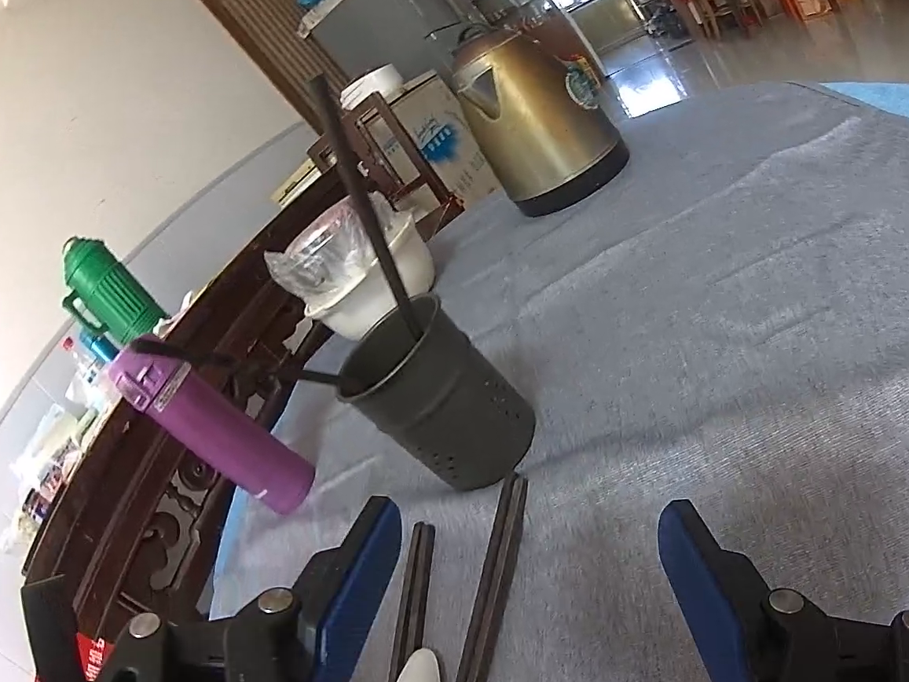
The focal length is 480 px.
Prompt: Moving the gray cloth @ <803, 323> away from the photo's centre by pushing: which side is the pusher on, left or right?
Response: Left.

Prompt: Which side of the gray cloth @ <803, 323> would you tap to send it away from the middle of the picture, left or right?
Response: Left.

